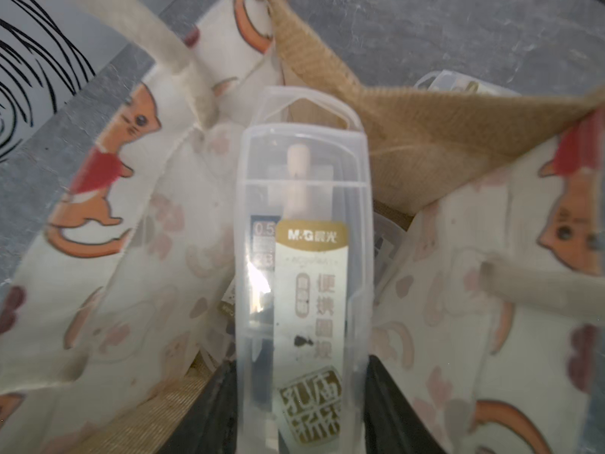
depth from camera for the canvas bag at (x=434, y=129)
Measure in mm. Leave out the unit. 95
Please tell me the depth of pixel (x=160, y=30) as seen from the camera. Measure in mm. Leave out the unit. 82
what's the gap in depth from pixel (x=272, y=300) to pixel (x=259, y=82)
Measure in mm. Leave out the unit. 40
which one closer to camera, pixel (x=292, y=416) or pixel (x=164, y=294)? pixel (x=292, y=416)
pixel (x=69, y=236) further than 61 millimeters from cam Yes.
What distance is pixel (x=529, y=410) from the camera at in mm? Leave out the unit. 72
